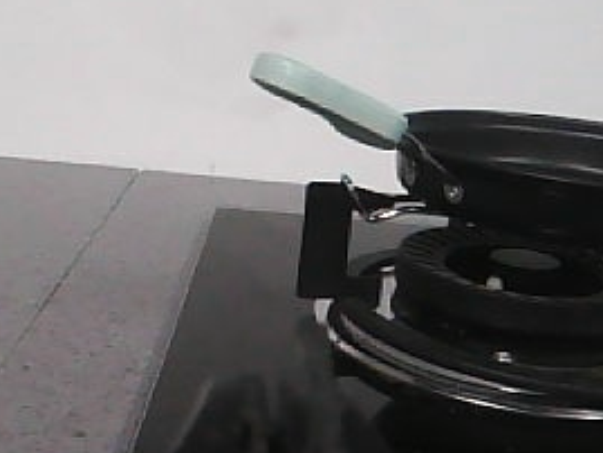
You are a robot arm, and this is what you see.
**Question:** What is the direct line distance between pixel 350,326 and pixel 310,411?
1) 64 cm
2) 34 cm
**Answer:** 2

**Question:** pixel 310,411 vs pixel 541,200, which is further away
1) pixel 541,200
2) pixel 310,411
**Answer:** 1

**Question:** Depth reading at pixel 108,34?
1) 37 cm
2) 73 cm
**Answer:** 2

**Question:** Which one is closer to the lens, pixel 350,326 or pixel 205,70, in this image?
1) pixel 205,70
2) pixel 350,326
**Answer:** 2

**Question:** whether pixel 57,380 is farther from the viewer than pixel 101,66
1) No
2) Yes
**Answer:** 1

